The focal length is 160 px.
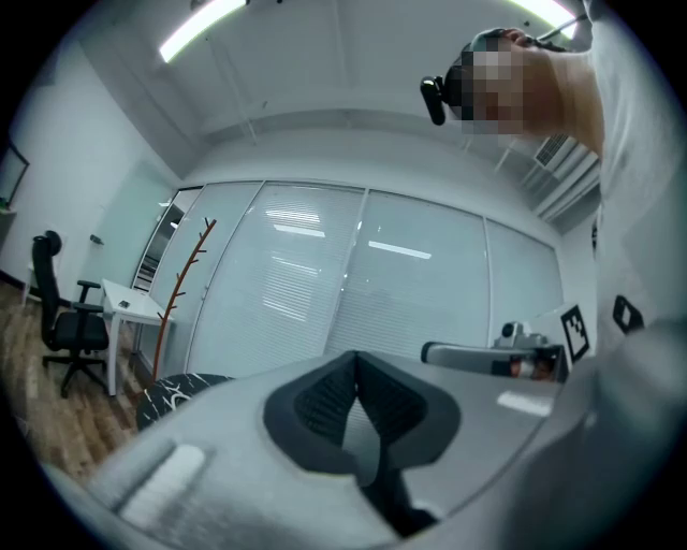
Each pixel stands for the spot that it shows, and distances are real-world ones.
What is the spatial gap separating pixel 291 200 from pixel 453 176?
1636 millimetres

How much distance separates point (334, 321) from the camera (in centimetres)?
102.5

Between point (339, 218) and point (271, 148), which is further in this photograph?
point (271, 148)

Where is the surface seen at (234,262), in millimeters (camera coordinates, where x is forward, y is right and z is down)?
(1198, -943, -94)

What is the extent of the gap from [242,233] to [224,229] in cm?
24.9

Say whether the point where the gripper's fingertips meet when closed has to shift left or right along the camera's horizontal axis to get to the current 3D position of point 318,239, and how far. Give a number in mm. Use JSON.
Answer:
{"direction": "left", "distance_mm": 230}

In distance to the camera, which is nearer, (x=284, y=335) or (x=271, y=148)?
(x=284, y=335)

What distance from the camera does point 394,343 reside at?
95.6cm

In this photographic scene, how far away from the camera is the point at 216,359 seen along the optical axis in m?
0.956

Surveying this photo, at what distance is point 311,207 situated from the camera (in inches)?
52.09

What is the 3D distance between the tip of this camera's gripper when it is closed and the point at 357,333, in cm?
94.4

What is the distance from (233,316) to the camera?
1058 millimetres

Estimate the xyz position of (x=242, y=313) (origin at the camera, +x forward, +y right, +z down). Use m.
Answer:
(1.063, -0.780, 0.292)

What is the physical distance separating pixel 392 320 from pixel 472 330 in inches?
23.53

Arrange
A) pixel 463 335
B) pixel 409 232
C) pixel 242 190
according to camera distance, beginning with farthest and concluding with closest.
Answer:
pixel 242 190, pixel 409 232, pixel 463 335

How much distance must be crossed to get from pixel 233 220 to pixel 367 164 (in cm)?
142.7

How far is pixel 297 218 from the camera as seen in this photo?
1293 millimetres

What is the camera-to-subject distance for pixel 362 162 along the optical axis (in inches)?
56.75

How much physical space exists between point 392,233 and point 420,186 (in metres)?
0.601

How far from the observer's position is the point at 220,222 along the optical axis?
1.356 m

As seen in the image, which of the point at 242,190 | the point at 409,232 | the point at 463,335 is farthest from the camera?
the point at 242,190

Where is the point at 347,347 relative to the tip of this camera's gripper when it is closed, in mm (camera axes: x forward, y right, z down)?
(860, -7, 412)

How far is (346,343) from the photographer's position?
0.979m

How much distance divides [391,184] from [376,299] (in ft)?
3.399

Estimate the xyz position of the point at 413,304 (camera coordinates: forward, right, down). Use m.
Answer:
(1.024, 0.443, 0.204)

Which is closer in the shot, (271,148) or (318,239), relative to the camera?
(318,239)

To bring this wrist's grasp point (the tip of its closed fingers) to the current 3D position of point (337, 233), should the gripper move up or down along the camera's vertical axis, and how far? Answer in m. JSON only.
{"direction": "up", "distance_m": 0.364}
